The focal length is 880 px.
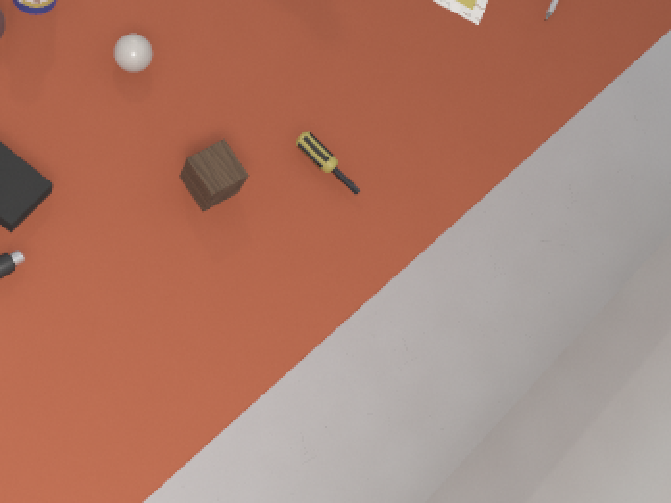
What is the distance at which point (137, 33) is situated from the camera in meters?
0.988

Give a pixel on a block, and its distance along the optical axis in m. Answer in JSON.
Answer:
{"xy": [214, 175], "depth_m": 0.907}

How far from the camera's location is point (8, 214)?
844mm

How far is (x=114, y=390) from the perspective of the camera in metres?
0.848

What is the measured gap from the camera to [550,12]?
47.35 inches

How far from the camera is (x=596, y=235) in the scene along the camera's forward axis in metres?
1.965

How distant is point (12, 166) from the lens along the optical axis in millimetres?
861

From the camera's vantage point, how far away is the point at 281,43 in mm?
1050

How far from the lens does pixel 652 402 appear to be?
124.2cm

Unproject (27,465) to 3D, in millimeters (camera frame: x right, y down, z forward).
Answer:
(-283, 198, 800)
